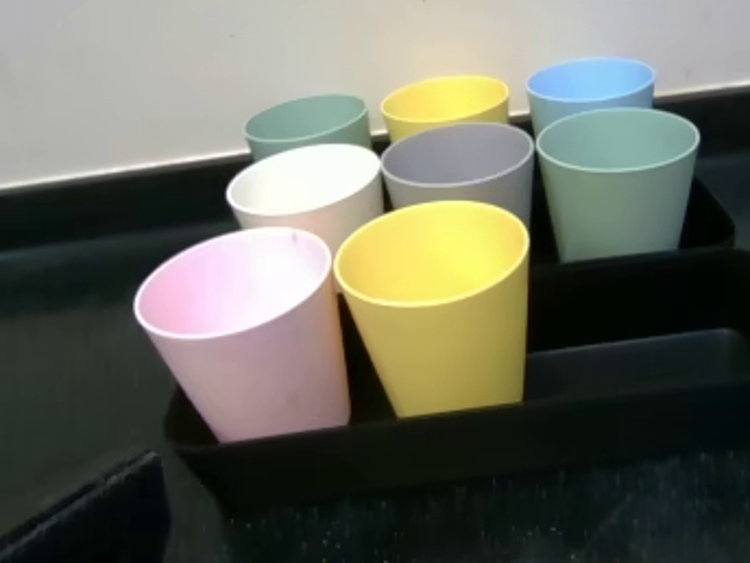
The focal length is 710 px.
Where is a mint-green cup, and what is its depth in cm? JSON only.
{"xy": [618, 204], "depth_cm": 32.0}
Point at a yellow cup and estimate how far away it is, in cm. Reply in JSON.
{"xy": [432, 260], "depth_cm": 30.2}
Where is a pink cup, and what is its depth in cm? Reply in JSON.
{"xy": [234, 302], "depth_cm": 28.9}
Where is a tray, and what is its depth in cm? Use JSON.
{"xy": [681, 341], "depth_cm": 33.3}
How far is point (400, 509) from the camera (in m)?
0.279
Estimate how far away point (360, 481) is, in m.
0.277
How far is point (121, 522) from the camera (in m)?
0.095
